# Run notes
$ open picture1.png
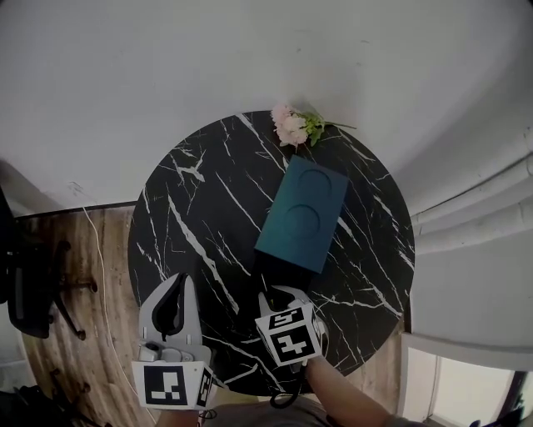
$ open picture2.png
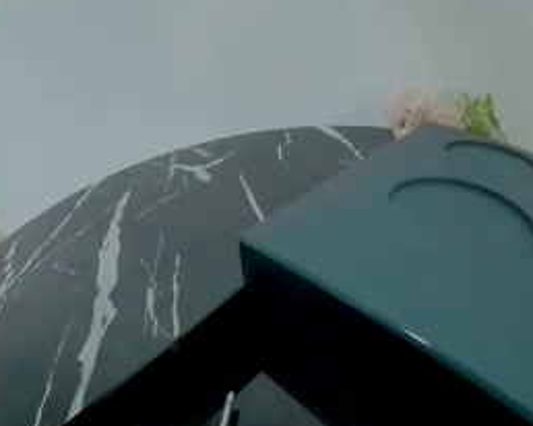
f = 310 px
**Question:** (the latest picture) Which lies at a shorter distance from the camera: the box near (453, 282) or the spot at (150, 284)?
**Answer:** The box near (453, 282) is nearer.

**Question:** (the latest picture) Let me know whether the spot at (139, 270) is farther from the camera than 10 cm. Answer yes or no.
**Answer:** yes

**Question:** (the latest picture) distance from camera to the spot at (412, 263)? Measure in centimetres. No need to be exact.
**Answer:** That's 13 cm.

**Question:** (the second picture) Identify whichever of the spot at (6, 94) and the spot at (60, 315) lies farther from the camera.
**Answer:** Probably the spot at (6, 94).

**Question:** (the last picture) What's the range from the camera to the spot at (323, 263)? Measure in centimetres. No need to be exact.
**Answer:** About 13 cm.

